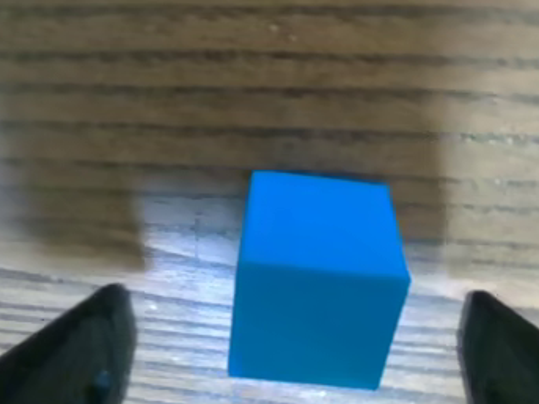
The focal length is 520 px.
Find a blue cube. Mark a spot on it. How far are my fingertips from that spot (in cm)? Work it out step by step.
Where the fingertips would meet: pixel (294, 314), depth ≈ 9.9 cm
Blue cube: pixel (321, 269), depth ≈ 7.5 cm
Ahead = object depth − fingertip depth = 7.5 − 9.9 = -2.4 cm
Right of the fingertips ≈ 0.4 cm
Down from the fingertips ≈ -1.4 cm
Distance = √(ahead² + right² + down²) = √((-2.4)² + 0.4² + (-1.4)²) = 2.8 cm
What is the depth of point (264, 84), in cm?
9.0
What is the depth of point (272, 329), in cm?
7.9
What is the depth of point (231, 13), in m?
0.084
